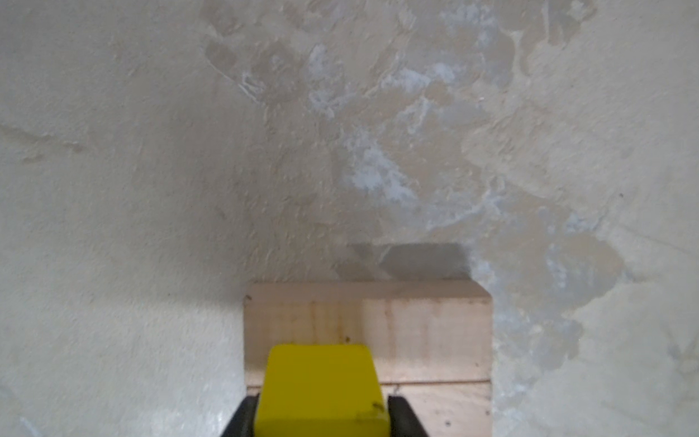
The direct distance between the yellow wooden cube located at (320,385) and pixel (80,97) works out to 10.8 cm.
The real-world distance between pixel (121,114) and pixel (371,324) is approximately 9.9 cm.
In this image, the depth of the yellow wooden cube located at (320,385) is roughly 9.8 cm.
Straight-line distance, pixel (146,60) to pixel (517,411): 16.7 cm.
